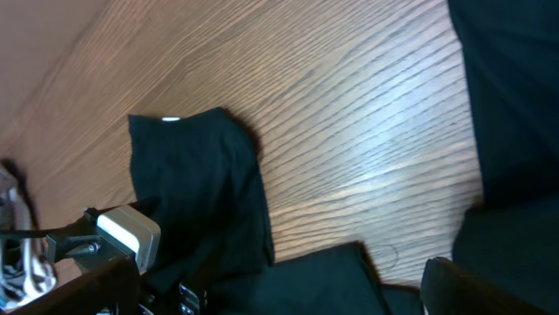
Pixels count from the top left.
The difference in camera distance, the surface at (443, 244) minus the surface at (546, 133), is 2.0 inches.
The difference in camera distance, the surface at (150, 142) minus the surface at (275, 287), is 2.6 inches.
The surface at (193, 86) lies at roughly 15.3 inches from the camera.
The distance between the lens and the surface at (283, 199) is 13.5 inches.
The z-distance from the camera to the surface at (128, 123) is 17.3 inches.
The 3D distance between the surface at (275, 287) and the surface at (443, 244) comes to 7.4 inches.
